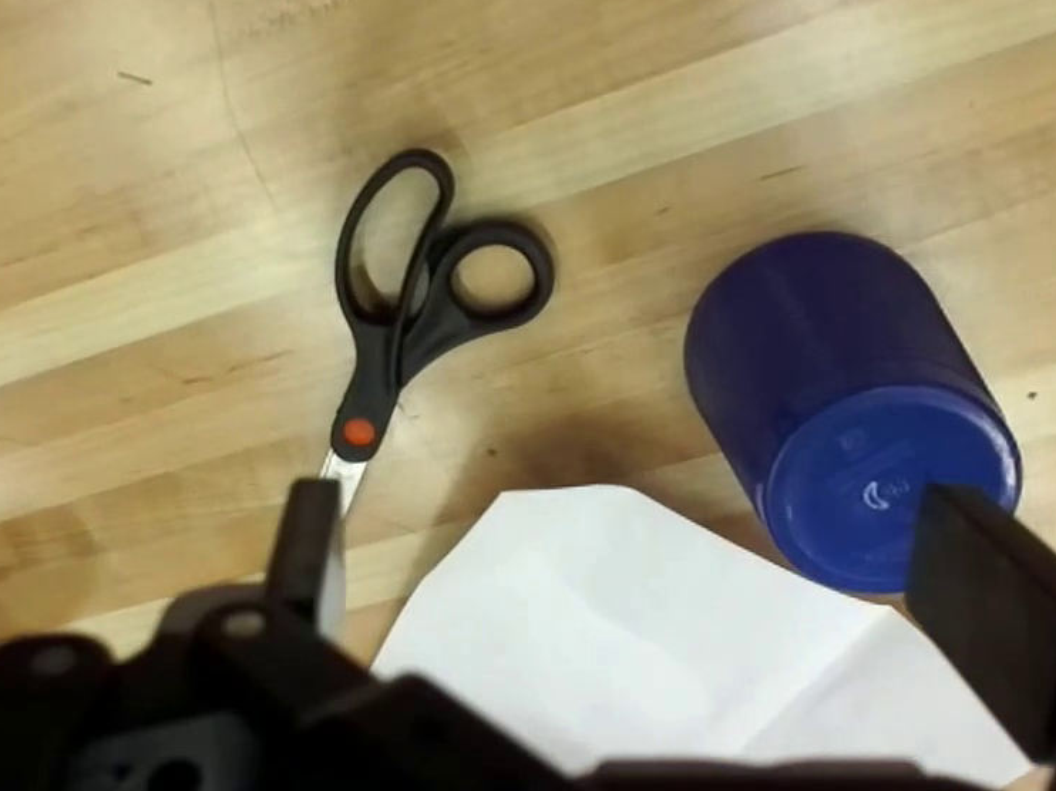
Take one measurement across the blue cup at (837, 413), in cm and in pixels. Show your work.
Real size ≈ 6.9 cm
Endpoints: (735, 473), (961, 343)
Apparent size = sqrt((961 - 735)^2 + (473 - 343)^2) = 261 px
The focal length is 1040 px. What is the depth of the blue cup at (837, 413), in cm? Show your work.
Distance = focal length * real size / apparent size = 1040 * 6.9 / 261 = 27.5 cm
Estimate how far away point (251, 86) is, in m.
0.334
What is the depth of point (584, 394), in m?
0.366
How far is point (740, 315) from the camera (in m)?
0.315
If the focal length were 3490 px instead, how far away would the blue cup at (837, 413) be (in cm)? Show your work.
Distance = focal length * real size / apparent size = 3490 * 6.9 / 261 = 92.3 cm
